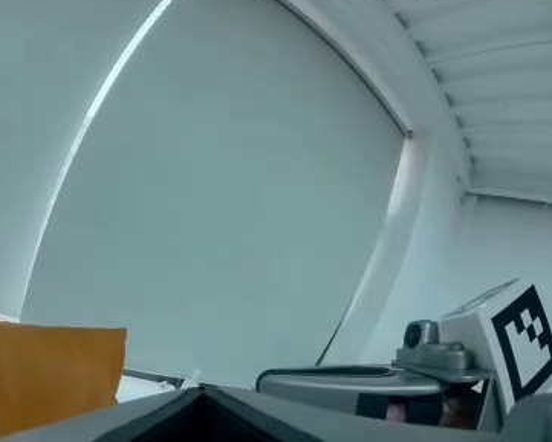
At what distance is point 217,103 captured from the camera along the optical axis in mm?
944

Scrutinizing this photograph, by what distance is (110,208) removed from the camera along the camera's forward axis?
0.688m

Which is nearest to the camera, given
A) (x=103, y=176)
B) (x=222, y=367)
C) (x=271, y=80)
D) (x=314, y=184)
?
(x=103, y=176)

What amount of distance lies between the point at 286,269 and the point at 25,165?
1228mm

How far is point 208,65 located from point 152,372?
4.535 feet

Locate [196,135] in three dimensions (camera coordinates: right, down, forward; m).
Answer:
(-0.294, -0.353, 0.889)

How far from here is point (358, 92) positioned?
1527 millimetres

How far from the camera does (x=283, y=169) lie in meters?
1.150

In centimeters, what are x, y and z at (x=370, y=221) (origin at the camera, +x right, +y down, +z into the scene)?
(63.3, -1.4, 161.7)

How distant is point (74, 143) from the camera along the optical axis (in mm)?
627

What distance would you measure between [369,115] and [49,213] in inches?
72.42

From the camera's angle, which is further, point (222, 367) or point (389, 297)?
point (389, 297)

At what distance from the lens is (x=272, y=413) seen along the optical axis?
0.070m

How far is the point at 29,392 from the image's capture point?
0.205 meters

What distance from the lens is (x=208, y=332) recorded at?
3.052 feet

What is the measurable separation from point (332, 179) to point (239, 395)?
4.446 feet

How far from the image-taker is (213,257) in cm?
93.8

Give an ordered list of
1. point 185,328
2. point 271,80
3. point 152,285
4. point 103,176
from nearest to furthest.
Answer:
point 103,176, point 152,285, point 185,328, point 271,80

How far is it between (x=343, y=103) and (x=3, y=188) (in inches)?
67.73

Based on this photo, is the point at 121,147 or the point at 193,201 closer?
the point at 121,147

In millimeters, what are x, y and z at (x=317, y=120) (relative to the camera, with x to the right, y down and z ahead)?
(234, -537, 1289)

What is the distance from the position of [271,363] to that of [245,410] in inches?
52.15
